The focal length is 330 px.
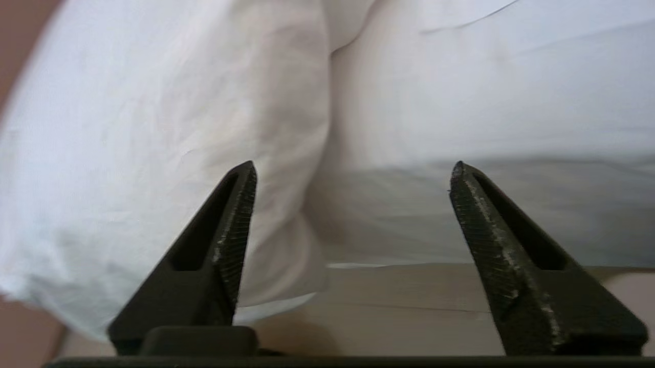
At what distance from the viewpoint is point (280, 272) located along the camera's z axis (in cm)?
21.6

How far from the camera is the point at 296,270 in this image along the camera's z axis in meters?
0.224

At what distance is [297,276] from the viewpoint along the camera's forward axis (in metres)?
0.225

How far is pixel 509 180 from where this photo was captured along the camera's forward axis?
0.695 feet

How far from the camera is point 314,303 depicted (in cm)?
92.2

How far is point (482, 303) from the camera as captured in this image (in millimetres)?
656

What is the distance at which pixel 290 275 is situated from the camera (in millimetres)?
220
